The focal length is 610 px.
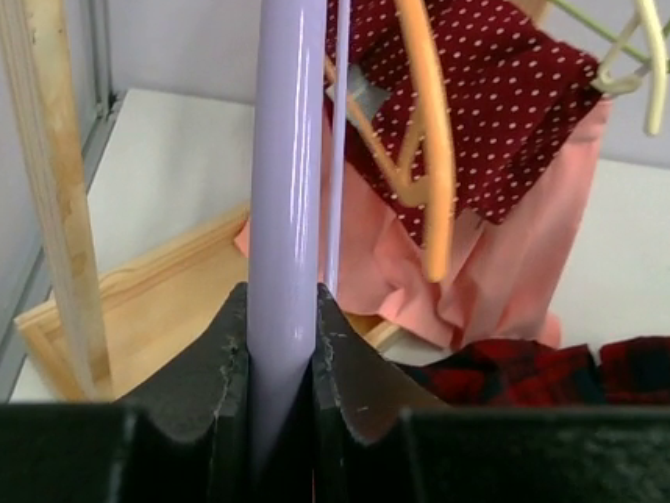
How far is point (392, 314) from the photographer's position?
0.672m

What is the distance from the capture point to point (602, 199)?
3.179ft

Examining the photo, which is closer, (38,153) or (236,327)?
(236,327)

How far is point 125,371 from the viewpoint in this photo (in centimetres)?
62.0

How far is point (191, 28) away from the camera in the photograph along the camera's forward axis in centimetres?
85.3

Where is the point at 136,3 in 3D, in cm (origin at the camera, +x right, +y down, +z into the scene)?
(-27.9, -34.8, 81.8)

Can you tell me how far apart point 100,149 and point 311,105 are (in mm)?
819

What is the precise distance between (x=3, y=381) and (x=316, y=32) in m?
0.643

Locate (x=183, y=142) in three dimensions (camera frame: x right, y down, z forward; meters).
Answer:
(-0.220, -0.158, 0.865)

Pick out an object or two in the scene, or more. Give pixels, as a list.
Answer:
- lavender hanger [288, 69]

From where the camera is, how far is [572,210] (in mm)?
567

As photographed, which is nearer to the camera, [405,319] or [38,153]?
[38,153]

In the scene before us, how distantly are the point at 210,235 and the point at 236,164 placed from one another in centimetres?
17.0

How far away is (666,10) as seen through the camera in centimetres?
83.9

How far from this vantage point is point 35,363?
1.910 ft

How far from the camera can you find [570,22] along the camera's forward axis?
846 millimetres

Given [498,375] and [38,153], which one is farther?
[498,375]

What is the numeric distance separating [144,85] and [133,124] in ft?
0.303
